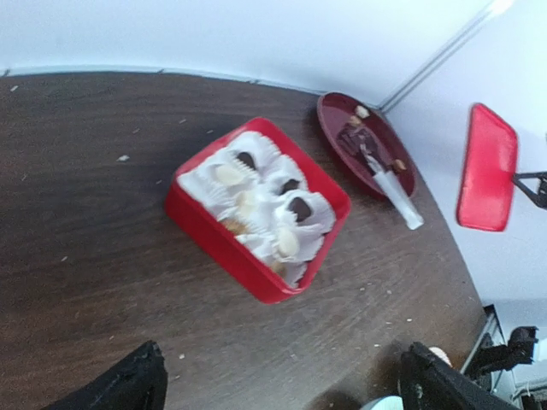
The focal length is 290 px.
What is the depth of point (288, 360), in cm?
30.5
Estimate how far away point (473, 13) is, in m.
0.54
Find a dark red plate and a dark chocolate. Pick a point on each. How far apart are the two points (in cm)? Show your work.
Dark red plate: at (337, 107), depth ≈ 64.5 cm
Dark chocolate: at (299, 207), depth ≈ 39.8 cm
Difference in the image plane ≈ 26.7 cm
Depth difference = 64.5 - 39.8 = 24.7 cm
Total distance = √(difference in the image plane² + depth difference²) = √(26.7² + 24.7²) = 36.4 cm
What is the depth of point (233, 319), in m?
0.30
